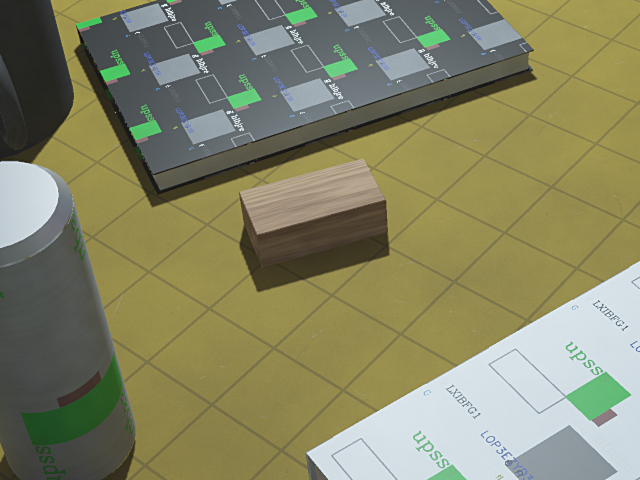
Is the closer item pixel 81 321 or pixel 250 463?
pixel 81 321

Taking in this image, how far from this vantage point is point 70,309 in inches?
18.38

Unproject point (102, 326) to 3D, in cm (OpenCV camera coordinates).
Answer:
(-8.0, 3.2, 49.3)

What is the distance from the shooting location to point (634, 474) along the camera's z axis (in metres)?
0.483

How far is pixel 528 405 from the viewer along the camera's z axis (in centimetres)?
50.9

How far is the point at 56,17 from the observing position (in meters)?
0.771

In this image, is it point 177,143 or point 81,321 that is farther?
point 177,143

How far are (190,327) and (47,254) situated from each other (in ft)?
0.495

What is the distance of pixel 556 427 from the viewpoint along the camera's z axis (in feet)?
1.643

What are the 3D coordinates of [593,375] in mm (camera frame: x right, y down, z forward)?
(106, 53, 517)

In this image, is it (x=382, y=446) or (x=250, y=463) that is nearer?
(x=382, y=446)

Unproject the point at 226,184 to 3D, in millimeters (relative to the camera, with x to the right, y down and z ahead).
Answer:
(-46, -27, 655)

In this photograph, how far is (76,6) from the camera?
30.62 inches

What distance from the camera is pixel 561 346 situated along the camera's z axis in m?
0.529

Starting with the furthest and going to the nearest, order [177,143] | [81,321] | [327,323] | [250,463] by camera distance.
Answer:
1. [177,143]
2. [327,323]
3. [250,463]
4. [81,321]

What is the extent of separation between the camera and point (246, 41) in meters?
0.716

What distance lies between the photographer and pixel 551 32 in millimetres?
724

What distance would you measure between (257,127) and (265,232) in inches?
3.31

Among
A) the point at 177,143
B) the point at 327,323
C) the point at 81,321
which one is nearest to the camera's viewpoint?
the point at 81,321

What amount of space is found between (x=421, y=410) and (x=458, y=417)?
0.047 feet

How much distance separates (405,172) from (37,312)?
24.6cm

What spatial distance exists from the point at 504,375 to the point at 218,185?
198 millimetres
